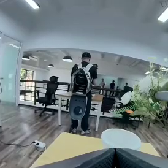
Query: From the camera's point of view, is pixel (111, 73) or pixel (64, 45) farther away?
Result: pixel (111, 73)
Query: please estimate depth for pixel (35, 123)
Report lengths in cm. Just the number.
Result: 241
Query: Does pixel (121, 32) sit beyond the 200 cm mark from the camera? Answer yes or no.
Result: yes
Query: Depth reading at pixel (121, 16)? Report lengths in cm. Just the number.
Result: 313
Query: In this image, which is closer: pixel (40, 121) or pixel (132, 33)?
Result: pixel (40, 121)
